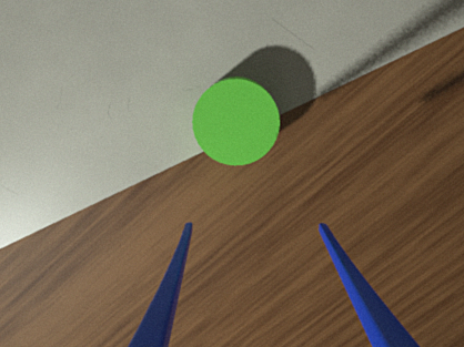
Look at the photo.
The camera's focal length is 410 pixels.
how much distance between gripper fingers and the cylinder at <235, 121>
[mm] Answer in a sentence. It measures 54 mm.
to reach pixel <220, 6> the gripper should move how much each direction in its frame
[mm] Tell me briefly. Should be 14 mm left, 85 mm up and 66 mm forward.
Give the distance from the end effector fingertips to pixel <343, 206>. [mm] Tell me briefly. 84 mm from the fingertips.
Is the gripper to the left of pixel <320, 190> in the image? Yes.
